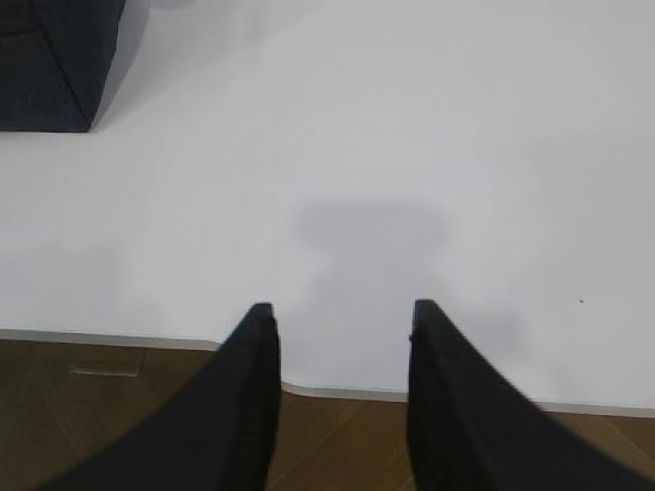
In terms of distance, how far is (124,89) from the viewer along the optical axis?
0.475 meters

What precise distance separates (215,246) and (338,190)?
96 millimetres

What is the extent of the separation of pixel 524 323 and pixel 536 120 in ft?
0.585

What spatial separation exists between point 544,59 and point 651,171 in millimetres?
134

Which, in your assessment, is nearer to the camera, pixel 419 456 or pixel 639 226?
pixel 419 456

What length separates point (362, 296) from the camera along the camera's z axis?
0.382 m

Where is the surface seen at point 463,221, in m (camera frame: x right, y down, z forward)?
(0.095, -0.017, 0.411)

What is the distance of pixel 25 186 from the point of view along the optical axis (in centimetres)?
42.6

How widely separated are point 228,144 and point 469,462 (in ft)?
1.310

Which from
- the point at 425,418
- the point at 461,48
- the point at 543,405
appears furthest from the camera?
the point at 461,48

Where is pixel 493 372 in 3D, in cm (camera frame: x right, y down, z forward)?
(2.6, 1.9, 9.1)

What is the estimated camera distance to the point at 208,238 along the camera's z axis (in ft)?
1.327

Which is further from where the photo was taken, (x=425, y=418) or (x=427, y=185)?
(x=427, y=185)

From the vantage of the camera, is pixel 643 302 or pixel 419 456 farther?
pixel 643 302

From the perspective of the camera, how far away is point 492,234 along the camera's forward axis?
405 mm

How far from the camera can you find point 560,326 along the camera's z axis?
37.0cm

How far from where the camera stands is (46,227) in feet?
1.341

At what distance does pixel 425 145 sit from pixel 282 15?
191 mm

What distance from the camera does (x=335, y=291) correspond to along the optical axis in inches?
15.09

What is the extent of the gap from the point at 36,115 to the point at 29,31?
7.2 cm

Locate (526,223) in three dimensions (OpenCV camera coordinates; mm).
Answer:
(139, -15, 410)

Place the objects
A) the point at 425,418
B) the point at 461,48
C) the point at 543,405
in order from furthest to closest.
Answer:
the point at 461,48 > the point at 543,405 > the point at 425,418

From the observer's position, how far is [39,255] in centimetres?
39.8
